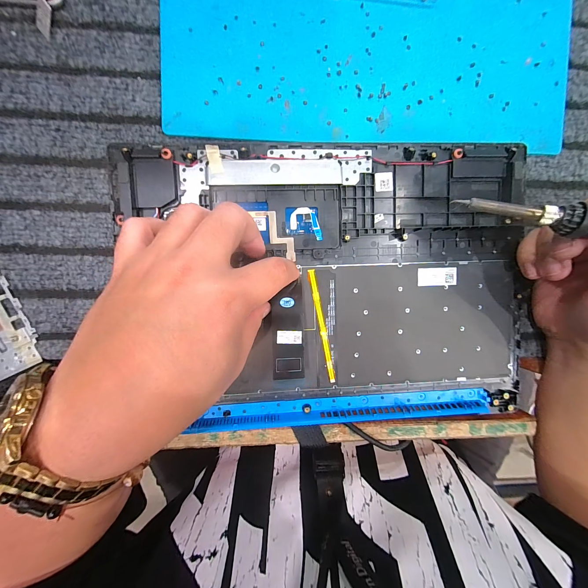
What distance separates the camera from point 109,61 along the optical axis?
0.206 metres

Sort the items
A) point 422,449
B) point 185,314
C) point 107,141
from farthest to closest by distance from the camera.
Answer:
point 422,449 → point 107,141 → point 185,314

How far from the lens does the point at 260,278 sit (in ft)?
0.479

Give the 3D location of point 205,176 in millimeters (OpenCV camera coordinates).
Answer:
(-72, -96, 211)

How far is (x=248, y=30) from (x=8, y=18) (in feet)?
0.603

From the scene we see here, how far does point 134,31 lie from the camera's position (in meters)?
0.206

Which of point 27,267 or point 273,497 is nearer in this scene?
point 27,267

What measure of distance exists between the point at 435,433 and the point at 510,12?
383 mm

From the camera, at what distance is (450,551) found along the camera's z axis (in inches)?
8.19

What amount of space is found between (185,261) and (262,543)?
0.759 feet

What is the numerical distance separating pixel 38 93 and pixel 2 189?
0.266 ft

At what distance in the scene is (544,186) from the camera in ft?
0.782

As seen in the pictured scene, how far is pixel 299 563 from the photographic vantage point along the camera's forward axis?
19.4 cm

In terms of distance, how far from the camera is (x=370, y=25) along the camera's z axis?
215 millimetres

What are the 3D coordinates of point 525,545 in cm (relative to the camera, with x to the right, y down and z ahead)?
(17.7, 19.2, 19.8)

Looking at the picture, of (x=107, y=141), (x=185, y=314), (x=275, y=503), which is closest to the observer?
(x=185, y=314)

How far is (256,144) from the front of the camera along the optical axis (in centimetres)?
21.5

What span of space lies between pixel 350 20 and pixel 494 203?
192 millimetres

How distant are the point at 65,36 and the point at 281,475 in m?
0.431

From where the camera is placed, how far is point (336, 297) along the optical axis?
22.6cm

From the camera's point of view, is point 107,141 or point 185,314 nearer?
point 185,314

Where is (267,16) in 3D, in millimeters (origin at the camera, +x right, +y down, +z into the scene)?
(-21, -225, 209)

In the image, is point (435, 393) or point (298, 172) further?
point (435, 393)
